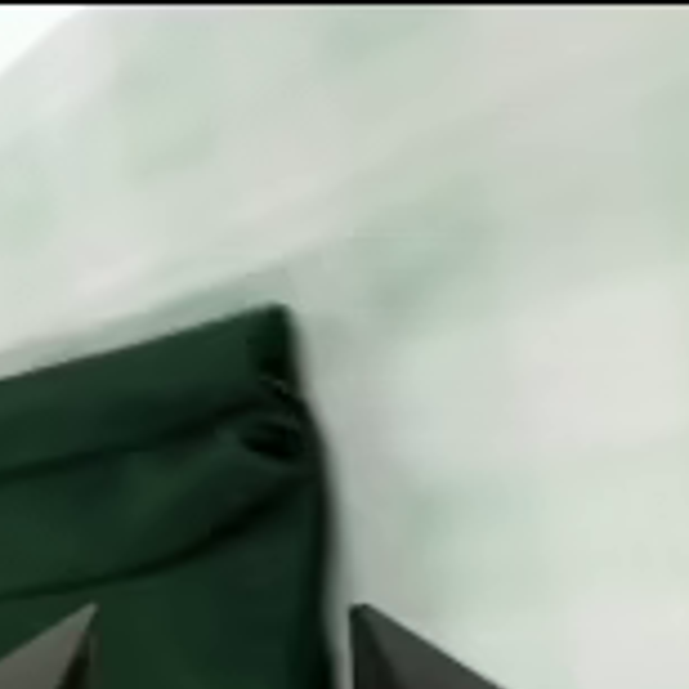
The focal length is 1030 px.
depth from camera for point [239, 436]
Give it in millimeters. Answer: The camera is 322mm from point [239, 436].
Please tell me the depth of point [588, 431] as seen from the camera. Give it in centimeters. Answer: Approximately 27.6cm.
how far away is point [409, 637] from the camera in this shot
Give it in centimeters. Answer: I'd say 17.5cm.
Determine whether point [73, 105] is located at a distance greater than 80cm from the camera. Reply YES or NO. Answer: NO
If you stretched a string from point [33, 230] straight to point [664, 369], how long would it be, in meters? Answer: That's roughly 0.238m.
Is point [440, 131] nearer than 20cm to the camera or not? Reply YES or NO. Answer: NO
